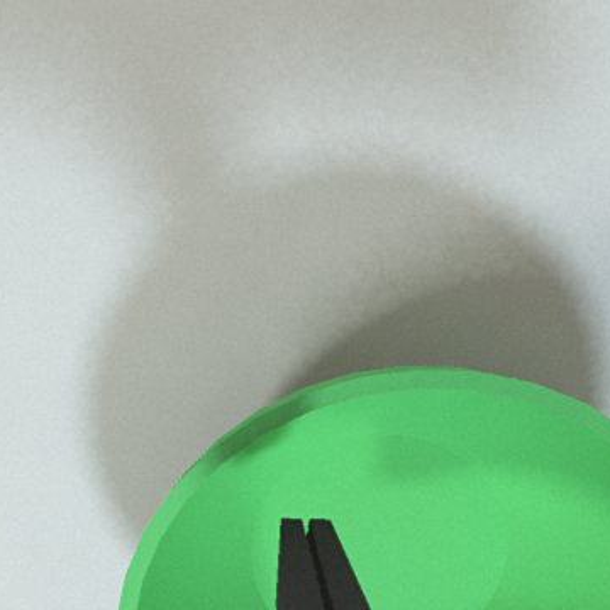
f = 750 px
To be level with the bowl near (434, 504), the gripper must still advance 0.028 m.
The approach depth from the fingertips to pixel (75, 110) is about 0.035 m.
Viewed through the wrist-mounted camera, pixel (75, 110) is displaced vertically from the gripper's boresight by 0.071 m up.
The lateral offset of the bowl near (434, 504) from the gripper fingertips is 0.031 m to the right.
With respect to the gripper tips, the lateral displacement of pixel (75, 110) is 0.040 m to the left.
